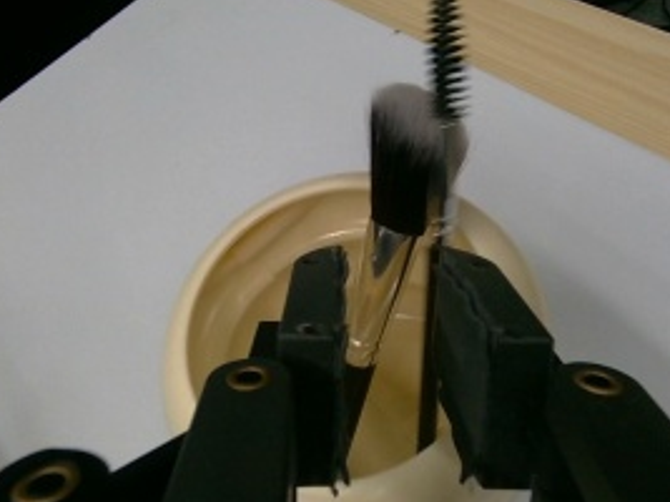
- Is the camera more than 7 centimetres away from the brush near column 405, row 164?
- Yes
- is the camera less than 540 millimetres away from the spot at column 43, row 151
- Yes
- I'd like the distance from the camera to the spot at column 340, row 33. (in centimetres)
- 34.0 centimetres
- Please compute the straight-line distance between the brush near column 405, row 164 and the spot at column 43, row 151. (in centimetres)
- 31.3 centimetres
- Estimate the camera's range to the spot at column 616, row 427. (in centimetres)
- 6.0 centimetres
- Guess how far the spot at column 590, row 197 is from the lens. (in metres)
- 0.244 metres
